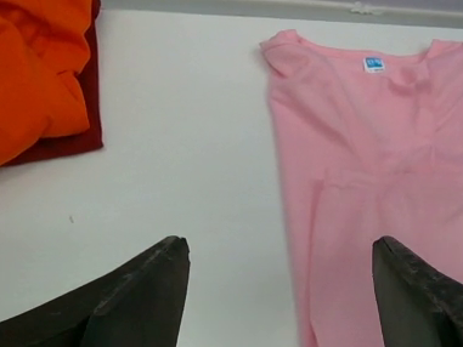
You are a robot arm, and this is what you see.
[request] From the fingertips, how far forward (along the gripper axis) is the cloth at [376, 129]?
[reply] Approx. 11.4 inches.
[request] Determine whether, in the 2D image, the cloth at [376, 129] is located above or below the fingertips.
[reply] Above.
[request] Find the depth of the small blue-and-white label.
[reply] Approx. 21.6 inches.
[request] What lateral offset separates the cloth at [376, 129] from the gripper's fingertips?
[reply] 3.5 inches right.
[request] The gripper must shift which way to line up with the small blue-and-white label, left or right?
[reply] Right.
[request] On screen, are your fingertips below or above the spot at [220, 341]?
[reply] Above.
